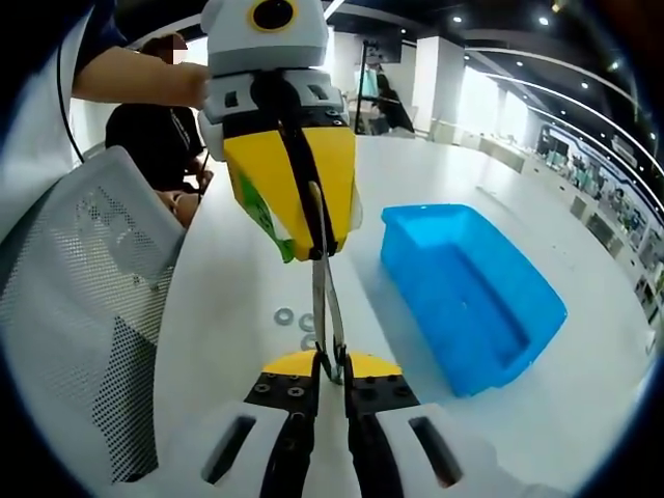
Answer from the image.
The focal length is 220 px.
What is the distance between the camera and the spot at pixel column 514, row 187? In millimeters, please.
About 502 mm.
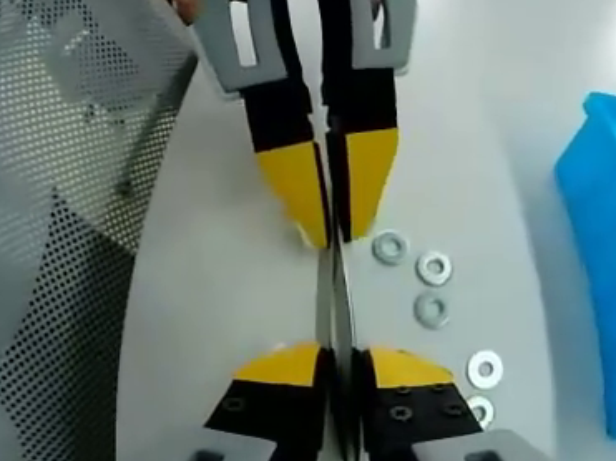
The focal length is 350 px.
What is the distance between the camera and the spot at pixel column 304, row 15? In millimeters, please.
About 232 mm.
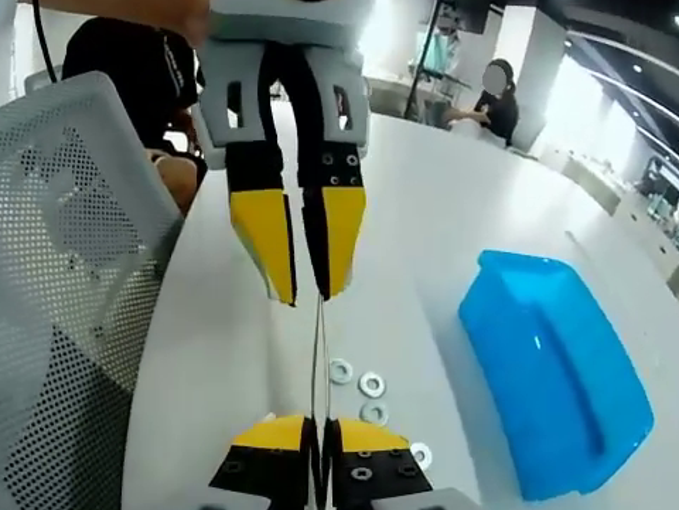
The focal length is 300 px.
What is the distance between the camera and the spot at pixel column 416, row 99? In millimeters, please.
About 1988 mm.
